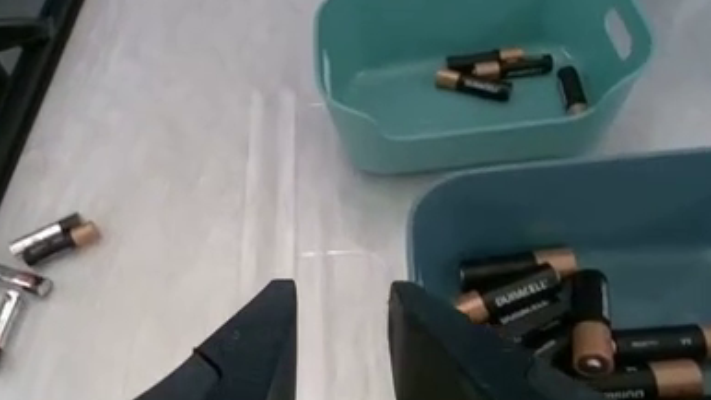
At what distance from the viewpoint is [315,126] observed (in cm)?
36.4

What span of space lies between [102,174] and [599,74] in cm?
29.4

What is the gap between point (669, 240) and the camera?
285 millimetres

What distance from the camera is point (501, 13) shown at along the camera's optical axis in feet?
1.18

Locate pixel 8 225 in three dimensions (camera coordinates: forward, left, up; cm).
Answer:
(33.8, 21.3, -1.6)

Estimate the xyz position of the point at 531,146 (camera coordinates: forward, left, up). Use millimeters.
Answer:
(306, -84, 26)

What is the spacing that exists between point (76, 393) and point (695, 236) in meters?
0.29

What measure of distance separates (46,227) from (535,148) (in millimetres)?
268

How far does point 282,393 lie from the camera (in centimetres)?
8.4

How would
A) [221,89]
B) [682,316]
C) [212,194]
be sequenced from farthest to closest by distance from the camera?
[221,89]
[212,194]
[682,316]

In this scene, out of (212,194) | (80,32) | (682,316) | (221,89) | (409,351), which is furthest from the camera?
(80,32)

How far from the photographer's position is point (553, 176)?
0.839 feet

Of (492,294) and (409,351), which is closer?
(409,351)

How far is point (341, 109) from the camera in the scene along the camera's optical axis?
28.8 centimetres

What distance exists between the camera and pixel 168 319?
0.29m

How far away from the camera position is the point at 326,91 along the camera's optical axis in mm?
311

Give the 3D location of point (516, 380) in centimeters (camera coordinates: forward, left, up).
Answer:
(7.0, -1.8, -2.0)

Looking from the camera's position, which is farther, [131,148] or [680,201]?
[131,148]

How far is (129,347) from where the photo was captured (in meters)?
0.28

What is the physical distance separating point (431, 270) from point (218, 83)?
0.21 m

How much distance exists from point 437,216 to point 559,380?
0.612 ft

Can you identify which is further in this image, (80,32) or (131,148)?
(80,32)

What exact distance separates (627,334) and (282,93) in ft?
0.78
